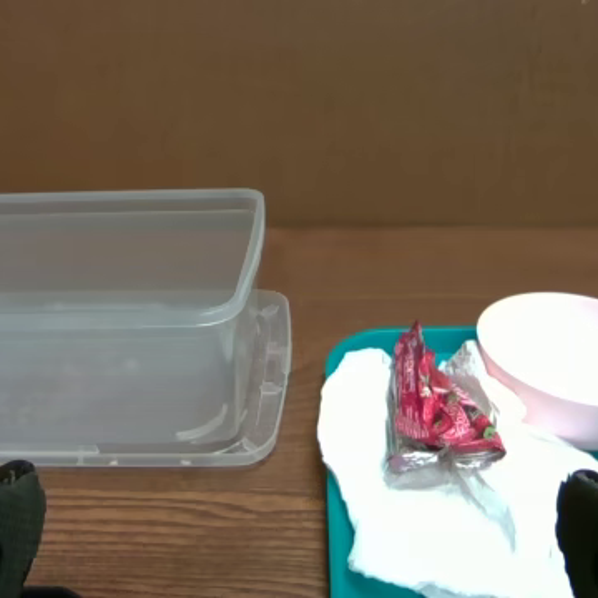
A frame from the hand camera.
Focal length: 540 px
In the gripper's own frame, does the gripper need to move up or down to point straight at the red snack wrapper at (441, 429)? down
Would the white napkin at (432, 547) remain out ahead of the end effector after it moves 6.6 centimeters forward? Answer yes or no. yes
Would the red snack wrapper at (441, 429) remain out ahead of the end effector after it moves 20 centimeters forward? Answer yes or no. no
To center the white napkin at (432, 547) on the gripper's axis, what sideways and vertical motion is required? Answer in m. 0.060 meters right / 0.140 meters down
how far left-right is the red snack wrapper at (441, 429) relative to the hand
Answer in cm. 7.7 centimeters right
